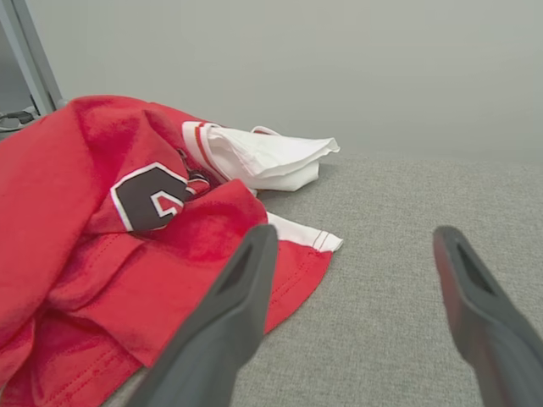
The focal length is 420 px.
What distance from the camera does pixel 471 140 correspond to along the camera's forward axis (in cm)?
64.7

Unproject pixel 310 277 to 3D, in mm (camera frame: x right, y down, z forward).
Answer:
(26, 50, 278)

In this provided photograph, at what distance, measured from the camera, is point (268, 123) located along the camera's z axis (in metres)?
0.778

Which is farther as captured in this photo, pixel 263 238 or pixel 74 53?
pixel 74 53

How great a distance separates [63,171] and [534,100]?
61.8cm

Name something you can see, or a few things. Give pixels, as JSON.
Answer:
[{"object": "red hem", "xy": [285, 271]}]

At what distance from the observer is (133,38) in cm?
77.5

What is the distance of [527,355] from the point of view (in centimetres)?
5.9

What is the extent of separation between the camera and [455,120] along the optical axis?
2.096 feet

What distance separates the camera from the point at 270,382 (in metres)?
0.230

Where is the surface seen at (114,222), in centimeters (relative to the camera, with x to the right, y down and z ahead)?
(-8.6, 1.1, 25.6)

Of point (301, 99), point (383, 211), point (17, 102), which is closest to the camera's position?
point (383, 211)

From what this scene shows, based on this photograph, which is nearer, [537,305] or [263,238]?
[263,238]

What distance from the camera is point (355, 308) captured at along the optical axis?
0.257 m

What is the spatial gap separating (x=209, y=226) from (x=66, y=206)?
3.21 inches

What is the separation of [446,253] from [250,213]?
0.707ft

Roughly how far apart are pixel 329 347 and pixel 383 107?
0.522 m

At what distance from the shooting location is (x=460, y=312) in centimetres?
7.5
